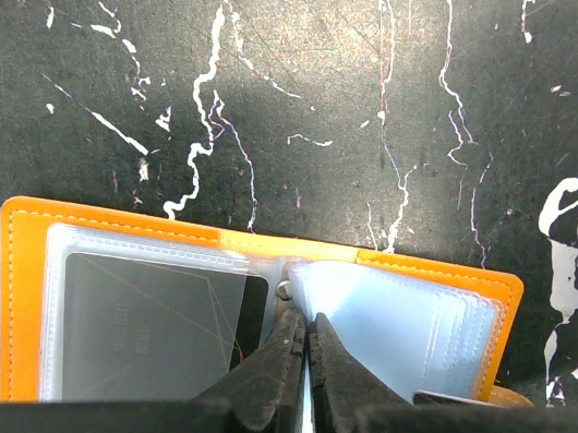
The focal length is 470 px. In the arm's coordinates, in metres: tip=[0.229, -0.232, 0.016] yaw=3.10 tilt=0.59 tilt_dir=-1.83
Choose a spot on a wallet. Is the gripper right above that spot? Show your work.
Wallet: pixel (140, 295)
Going straight down, the gripper lands at: (304, 317)
Gap right in the image: about -0.049 m
Gap up in the image: about 0.011 m
Image right, in the arm's axes = (cos(yaw), sin(yaw)) = (cos(3.10), sin(3.10)) = (-0.999, 0.042)
Image up, in the arm's axes = (-sin(yaw), cos(yaw)) = (-0.042, -0.999)
Move = gap right * image right + gap up * image up = -0.049 * (-0.999, 0.042) + 0.011 * (-0.042, -0.999) = (0.048, -0.013) m
Target = tip + move = (0.229, -0.232) + (0.048, -0.013) = (0.277, -0.245) m
Distance to move = sqrt(0.048^2 + (-0.013)^2) = 0.050 m
Lined up (within 0.02 m)? 0.050 >= 0.02, so no
